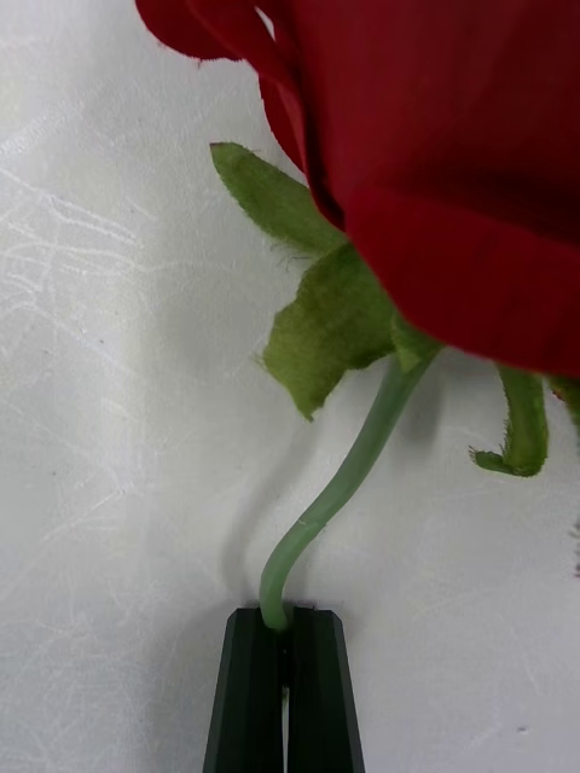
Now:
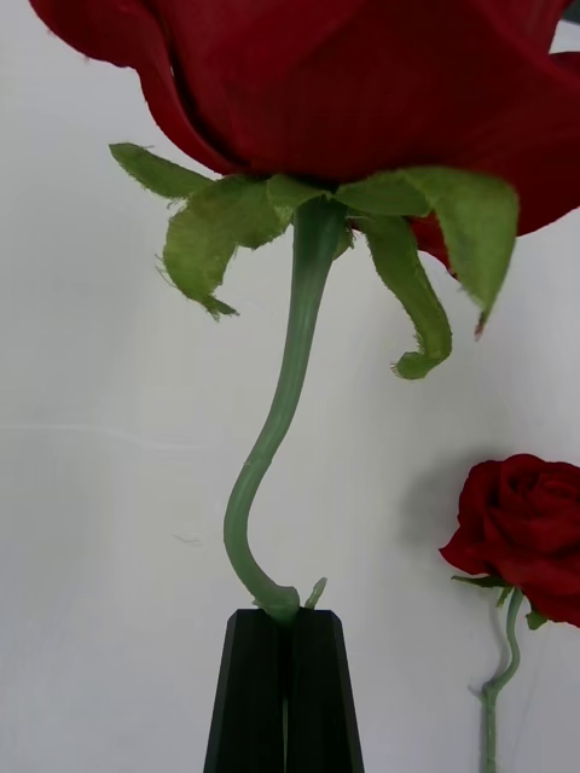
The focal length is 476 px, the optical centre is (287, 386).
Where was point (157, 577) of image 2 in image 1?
out of view
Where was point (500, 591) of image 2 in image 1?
out of view
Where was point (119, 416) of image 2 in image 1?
out of view
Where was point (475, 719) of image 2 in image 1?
out of view
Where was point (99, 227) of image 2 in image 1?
out of view
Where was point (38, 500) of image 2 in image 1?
out of view
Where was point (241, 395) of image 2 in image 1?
out of view
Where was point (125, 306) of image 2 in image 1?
out of view
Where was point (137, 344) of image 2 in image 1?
out of view
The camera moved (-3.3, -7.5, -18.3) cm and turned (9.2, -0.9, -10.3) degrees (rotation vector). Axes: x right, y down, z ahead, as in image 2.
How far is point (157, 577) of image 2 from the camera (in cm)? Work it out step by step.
In image 1: out of view, so can't triangulate
Depth by eye ≈ 27.3 cm
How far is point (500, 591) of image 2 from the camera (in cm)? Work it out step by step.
In image 1: out of view, so can't triangulate
Depth by eye ≈ 27.7 cm
